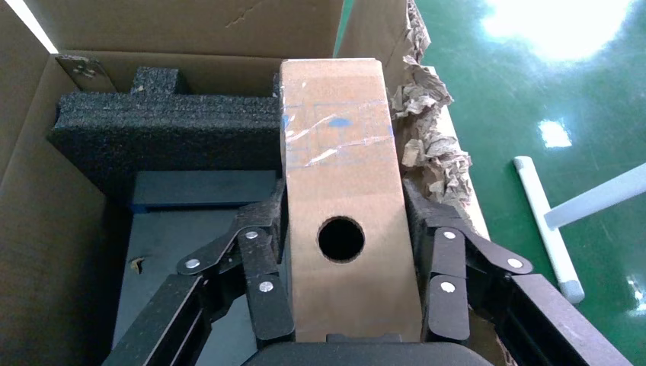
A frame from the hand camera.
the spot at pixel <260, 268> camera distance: 0.097 m
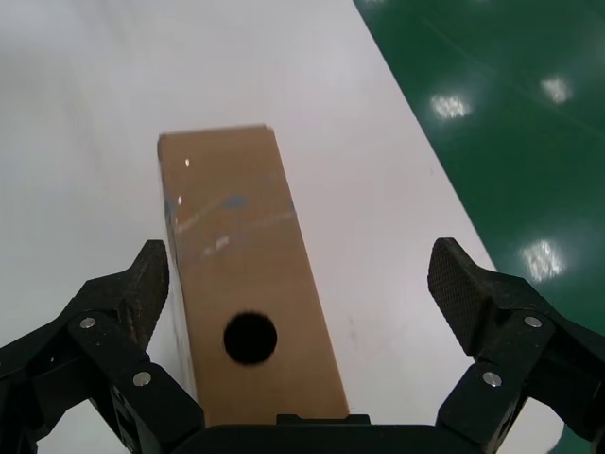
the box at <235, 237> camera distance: 0.162 m
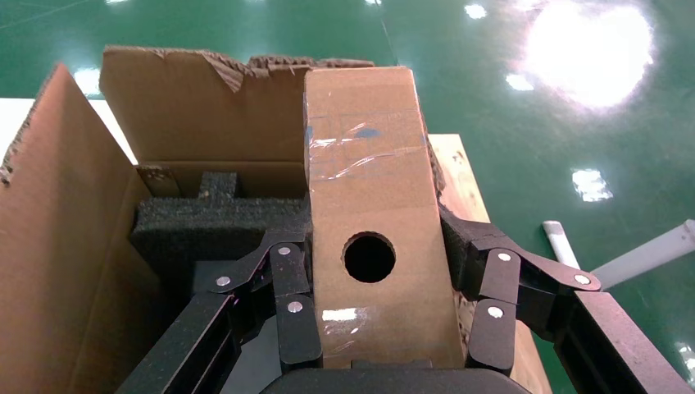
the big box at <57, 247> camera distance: 0.280 m
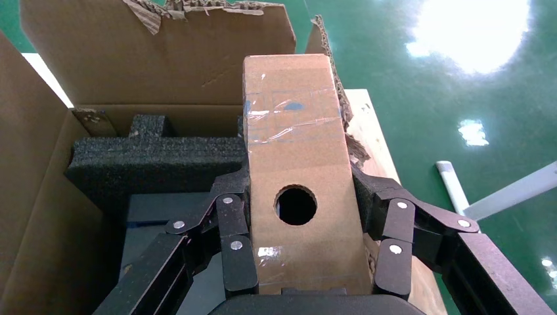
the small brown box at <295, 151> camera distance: 0.141 m
